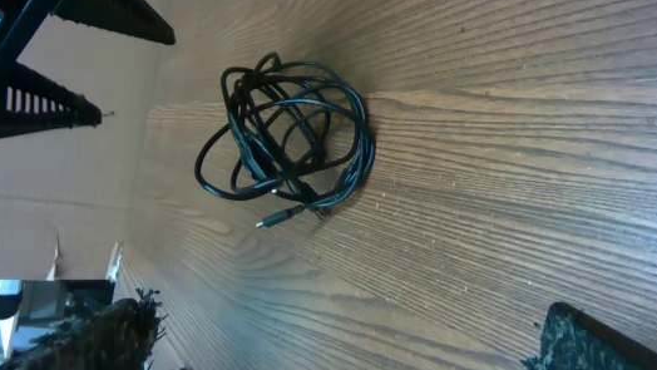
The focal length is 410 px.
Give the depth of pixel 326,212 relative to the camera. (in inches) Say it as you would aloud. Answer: fifteen inches
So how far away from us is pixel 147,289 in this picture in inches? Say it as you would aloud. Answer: twenty-eight inches
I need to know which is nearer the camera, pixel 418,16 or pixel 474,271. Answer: pixel 474,271
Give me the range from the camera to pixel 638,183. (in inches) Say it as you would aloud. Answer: eight inches
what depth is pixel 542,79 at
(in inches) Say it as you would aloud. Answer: nine inches
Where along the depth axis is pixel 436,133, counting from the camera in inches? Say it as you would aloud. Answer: twelve inches
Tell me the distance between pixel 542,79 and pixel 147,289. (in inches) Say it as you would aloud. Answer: twenty-eight inches
